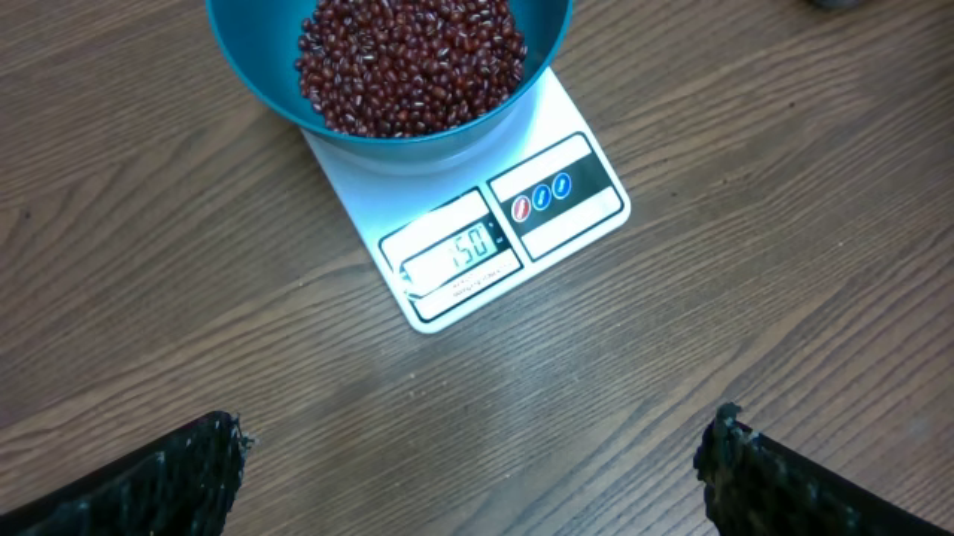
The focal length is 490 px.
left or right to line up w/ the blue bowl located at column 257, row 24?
My answer: left.
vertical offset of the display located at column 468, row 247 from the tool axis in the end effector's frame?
It's 4.3cm down in the gripper's frame.
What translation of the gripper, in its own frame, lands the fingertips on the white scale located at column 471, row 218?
Move 0.4cm left, 2.7cm down and 20.1cm forward.
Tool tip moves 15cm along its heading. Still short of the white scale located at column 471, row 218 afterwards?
yes
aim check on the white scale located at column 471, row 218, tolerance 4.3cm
yes
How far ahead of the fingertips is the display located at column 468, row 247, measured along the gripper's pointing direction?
The display located at column 468, row 247: 19.2cm.
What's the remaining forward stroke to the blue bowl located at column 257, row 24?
Still 20.5cm.
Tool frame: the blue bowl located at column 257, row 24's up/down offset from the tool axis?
Estimate: 7.7cm up.
